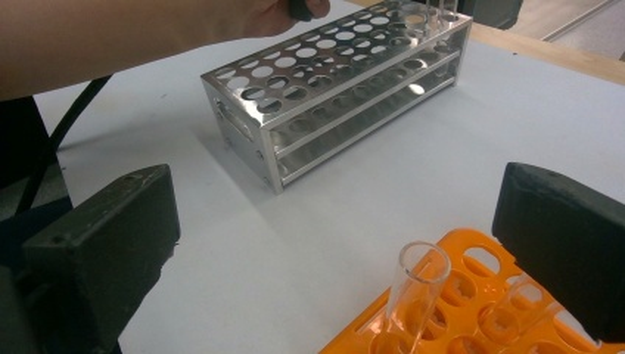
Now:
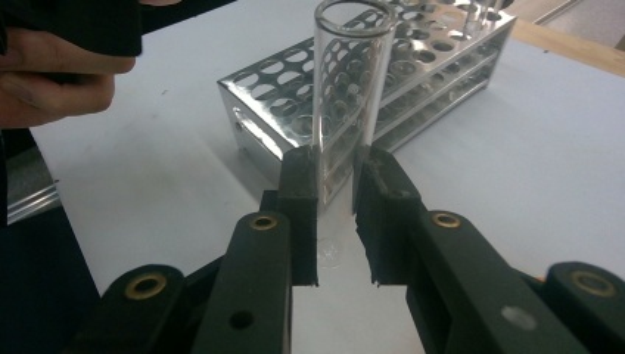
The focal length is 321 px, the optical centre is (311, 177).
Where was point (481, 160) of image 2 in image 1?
[442, 145]
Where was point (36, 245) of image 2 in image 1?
[43, 226]
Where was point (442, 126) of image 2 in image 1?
[410, 118]
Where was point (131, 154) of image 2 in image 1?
[130, 145]
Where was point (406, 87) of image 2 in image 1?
[363, 75]
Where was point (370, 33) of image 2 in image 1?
moved
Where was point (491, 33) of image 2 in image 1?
[447, 31]
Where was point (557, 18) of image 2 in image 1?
[562, 37]
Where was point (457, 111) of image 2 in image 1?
[425, 105]
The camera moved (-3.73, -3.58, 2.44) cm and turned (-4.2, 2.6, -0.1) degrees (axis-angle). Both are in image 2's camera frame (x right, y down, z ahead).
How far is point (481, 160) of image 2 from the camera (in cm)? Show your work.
In image 1: (442, 145)
Lens distortion: small
With the camera's turn undone = (442, 145) rotated by (4.2, -2.6, 0.1) degrees = (427, 122)
Disparity in x = 427 - 481 = -54 px
Pixels from centre = 427 - 311 = 116 px
Depth = (focal length × move right - pixels from centre × move ahead) / disparity = (321 × (-3.73) - 116 × 2.44) / (-54) = (-1197.33 - 283.04) / (-54) = -1480.37 / (-54) = 27.4 cm
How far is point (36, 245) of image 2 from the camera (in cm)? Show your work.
In image 1: (43, 226)
Lens distortion: small
With the camera's turn undone = (43, 226) rotated by (4.2, -2.6, 0.1) degrees = (20, 203)
Disparity in y = 203 - 245 = -42 px
Pixels from centre = 203 - 177 = 26 px
Depth = (focal length × move down - pixels from centre × move ahead) / disparity = (321 × (-3.58) - 26 × 2.44) / (-42) = (-1149.18 - 63.44) / (-42) = -1212.62 / (-42) = 28.9 cm
